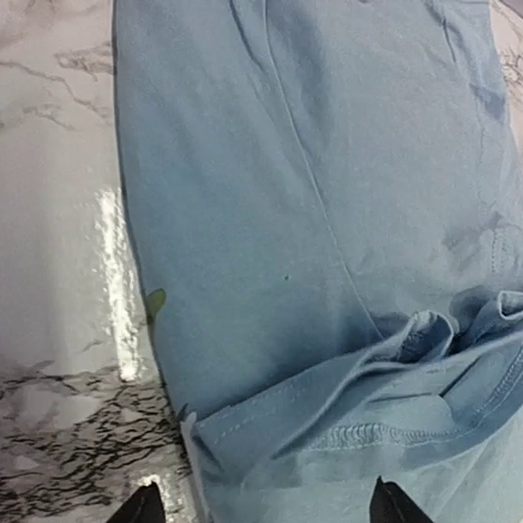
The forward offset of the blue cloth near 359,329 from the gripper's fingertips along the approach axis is 0.084 m.
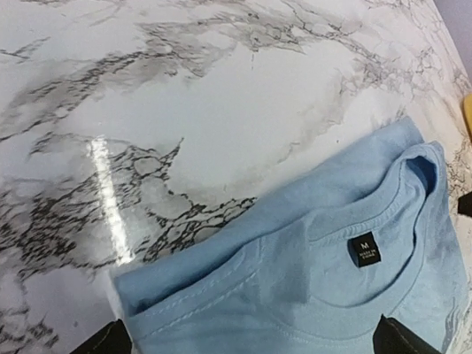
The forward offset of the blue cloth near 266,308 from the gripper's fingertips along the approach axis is 0.042 m.
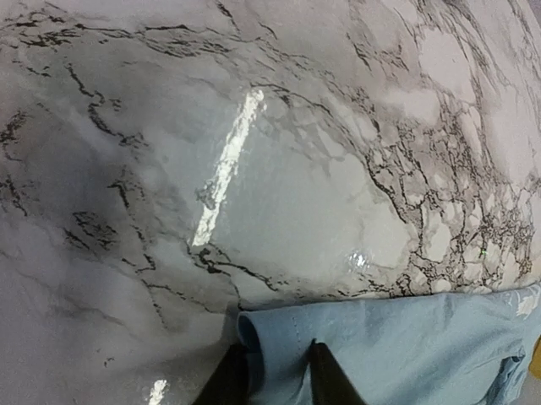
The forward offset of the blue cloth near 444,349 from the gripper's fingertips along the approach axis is 0.032 m.
